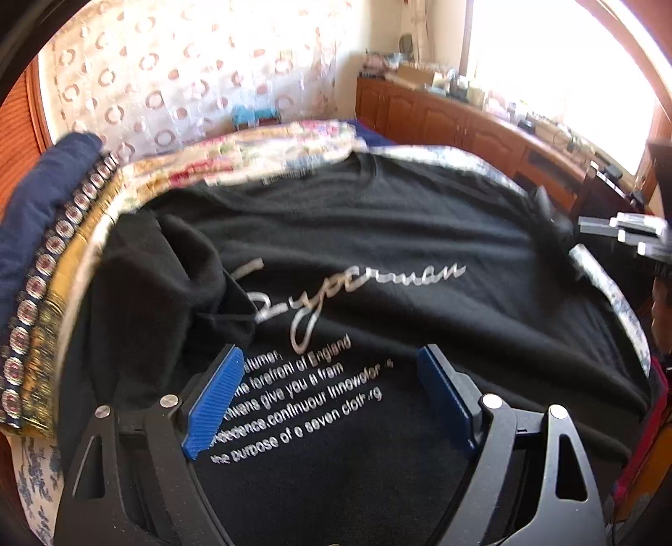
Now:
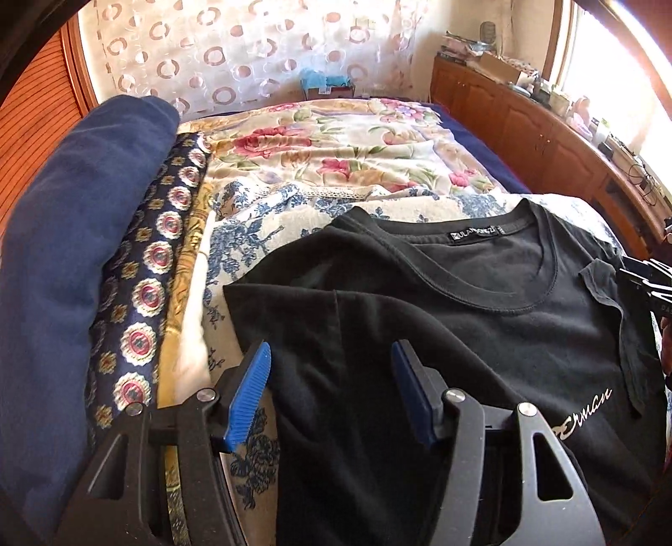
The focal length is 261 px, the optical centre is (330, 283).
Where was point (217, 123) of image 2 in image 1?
[156, 162]
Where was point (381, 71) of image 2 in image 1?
[306, 98]
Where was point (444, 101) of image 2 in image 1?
[370, 118]
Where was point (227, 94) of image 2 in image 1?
[167, 136]
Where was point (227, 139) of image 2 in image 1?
[163, 175]
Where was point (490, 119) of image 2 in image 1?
[411, 125]
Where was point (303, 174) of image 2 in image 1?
hidden
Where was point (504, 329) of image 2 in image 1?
[284, 221]
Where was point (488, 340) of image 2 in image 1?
[264, 228]
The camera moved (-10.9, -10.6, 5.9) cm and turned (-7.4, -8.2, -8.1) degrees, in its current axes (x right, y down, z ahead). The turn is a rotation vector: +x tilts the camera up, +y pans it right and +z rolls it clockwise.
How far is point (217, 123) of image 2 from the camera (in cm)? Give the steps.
Match in image 1: (156, 162)
Lens distortion: too large to triangulate
Estimated depth ~ 86.8 cm
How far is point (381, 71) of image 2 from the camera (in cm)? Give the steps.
Match in image 1: (306, 98)
Lens distortion: too large to triangulate
Estimated depth ~ 135.4 cm
